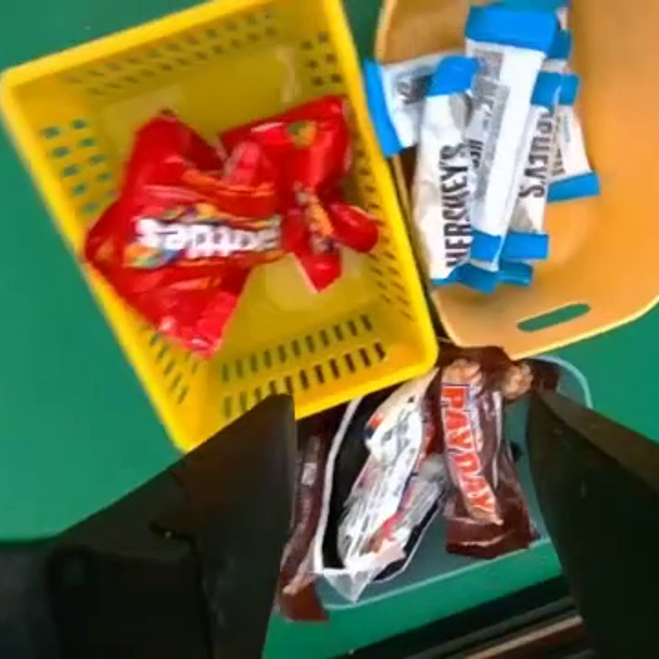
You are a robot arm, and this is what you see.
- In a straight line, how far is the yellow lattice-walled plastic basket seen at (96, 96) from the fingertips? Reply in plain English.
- Around 18.5 centimeters to the yellow lattice-walled plastic basket seen at (96, 96).
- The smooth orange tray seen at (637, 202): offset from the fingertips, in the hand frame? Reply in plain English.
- Approximately 11.2 centimeters right, 1.8 centimeters up and 16.3 centimeters forward.
